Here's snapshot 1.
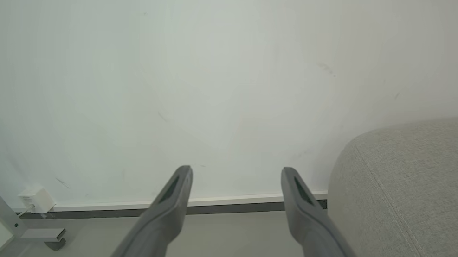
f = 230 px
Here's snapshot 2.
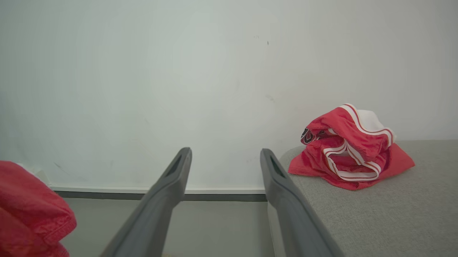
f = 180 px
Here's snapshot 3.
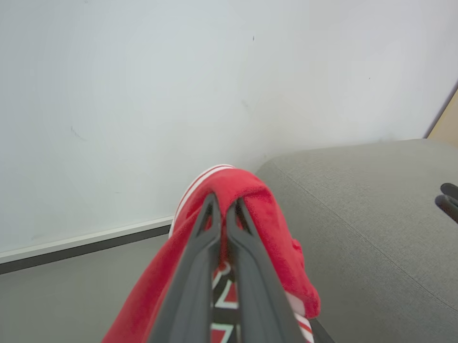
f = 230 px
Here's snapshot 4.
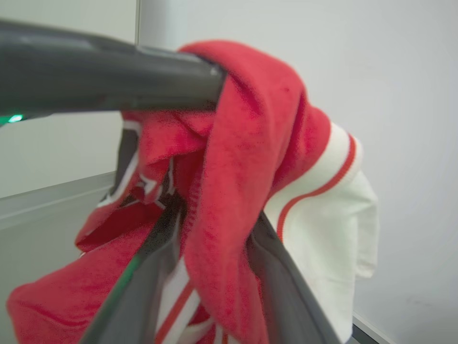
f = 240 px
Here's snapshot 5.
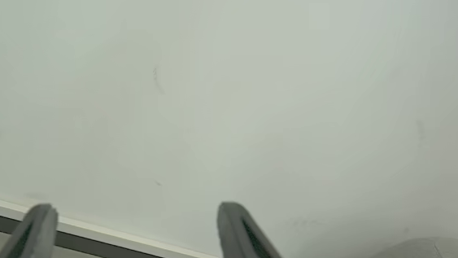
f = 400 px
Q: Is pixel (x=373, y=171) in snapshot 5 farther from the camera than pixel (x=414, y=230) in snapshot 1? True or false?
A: True.
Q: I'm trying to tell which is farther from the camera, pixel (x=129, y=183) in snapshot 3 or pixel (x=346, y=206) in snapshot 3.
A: Pixel (x=129, y=183) in snapshot 3.
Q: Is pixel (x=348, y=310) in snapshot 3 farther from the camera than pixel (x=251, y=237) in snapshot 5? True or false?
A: True.
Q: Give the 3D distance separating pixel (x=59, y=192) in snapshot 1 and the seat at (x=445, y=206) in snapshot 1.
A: 1093 mm.
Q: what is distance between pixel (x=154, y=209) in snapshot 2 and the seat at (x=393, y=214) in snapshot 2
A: 324 mm.
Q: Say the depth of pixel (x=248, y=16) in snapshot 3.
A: 554 mm.
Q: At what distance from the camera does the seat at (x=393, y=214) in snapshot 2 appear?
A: 231 mm.
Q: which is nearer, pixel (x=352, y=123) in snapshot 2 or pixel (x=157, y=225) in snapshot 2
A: Pixel (x=157, y=225) in snapshot 2.
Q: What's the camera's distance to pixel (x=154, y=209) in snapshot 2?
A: 67 mm.
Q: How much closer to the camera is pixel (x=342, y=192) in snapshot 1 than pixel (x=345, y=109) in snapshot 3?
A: 543 mm.
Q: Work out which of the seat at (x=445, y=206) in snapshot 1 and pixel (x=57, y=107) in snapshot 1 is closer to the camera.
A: The seat at (x=445, y=206) in snapshot 1.
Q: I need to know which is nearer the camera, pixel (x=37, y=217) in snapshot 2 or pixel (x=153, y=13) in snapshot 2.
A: Pixel (x=37, y=217) in snapshot 2.
